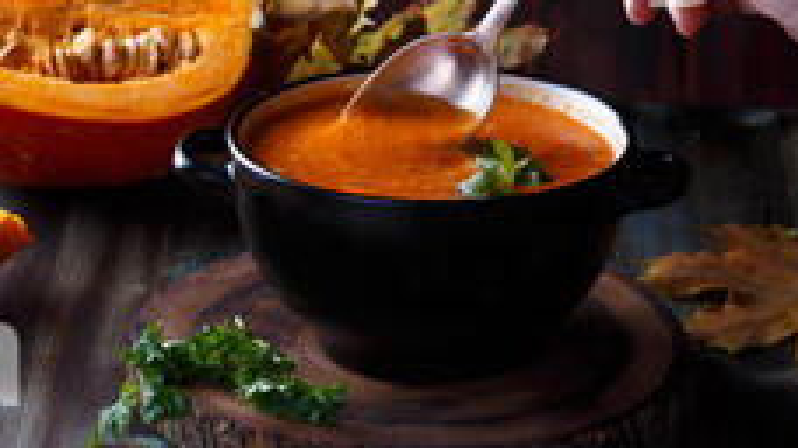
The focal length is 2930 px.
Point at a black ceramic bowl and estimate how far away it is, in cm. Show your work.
Position in the image: (432, 246)
Edge pixels: (176, 169), (673, 197)
Size in the image = sqrt((673 - 176)^2 + (197 - 169)^2) = 498 px
Actual size: about 17.5 cm
Distance from the camera = focal length * actual size / size in the image = 2930 * 17.5 / 498 = 103.0 cm
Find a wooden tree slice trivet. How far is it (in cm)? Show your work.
Position in the image: (446, 425)
Edge pixels: (166, 425), (684, 411)
Size in the image = sqrt((684 - 166)^2 + (425 - 411)^2) = 518 px
Actual size: about 18.2 cm
Distance from the camera = focal length * actual size / size in the image = 2930 * 18.2 / 518 = 102.9 cm
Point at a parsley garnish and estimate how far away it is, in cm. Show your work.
Position in the image: (211, 369)
Edge pixels: (124, 383), (341, 383)
Size in the image = 341 - 124 = 217 px
Actual size: about 7.8 cm
Distance from the camera = focal length * actual size / size in the image = 2930 * 7.8 / 217 = 105.3 cm
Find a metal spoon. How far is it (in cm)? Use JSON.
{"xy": [481, 43], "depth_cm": 115.2}
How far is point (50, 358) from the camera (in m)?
1.089
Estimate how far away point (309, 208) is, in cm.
102.1
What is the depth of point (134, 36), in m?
1.262
